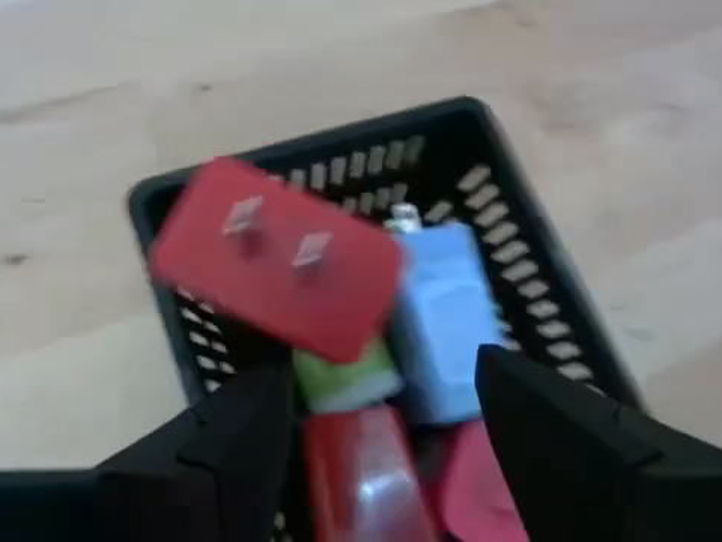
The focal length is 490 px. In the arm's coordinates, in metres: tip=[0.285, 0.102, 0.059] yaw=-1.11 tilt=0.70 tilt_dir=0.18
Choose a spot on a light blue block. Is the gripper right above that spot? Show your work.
Light blue block: at (447, 339)
Going straight down, the gripper lands at: (346, 378)
Offset right in the image ≈ 0.027 m
Offset up in the image ≈ 0.010 m
Image right, in the arm's axes = (cos(yaw), sin(yaw)) = (cos(-1.11), sin(-1.11)) = (0.445, -0.896)
Image up, in the arm's axes = (-sin(yaw), cos(yaw)) = (0.896, 0.445)
Move = offset right × image right + offset up × image up = 0.027 × (0.445, -0.896) + 0.010 × (0.896, 0.445) = (0.021, -0.020) m
New position = tip + move = (0.285, 0.102) + (0.021, -0.020) = (0.306, 0.082) m
Length of the move = √(0.021² + (-0.020)²) = 0.029 m
Lined up (within 0.02 m)? 0.029 ≥ 0.02, so no
